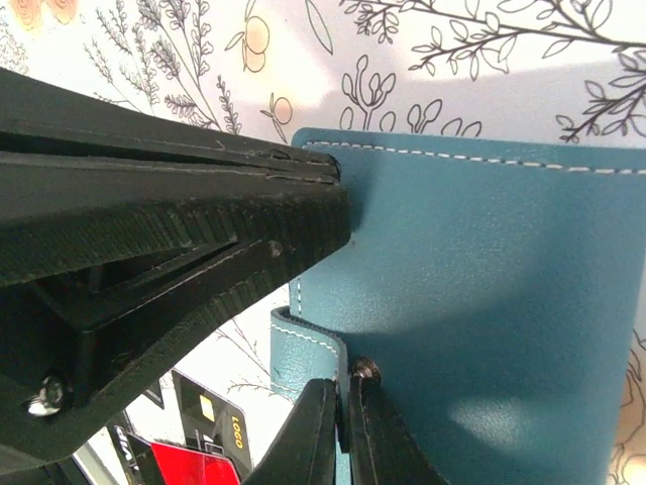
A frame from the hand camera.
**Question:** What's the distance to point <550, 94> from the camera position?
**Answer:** approximately 7.2 centimetres

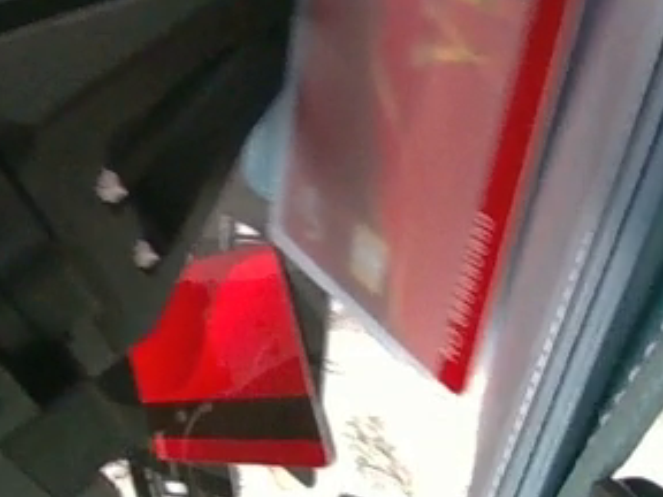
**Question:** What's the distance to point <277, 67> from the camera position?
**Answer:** approximately 18.3 centimetres

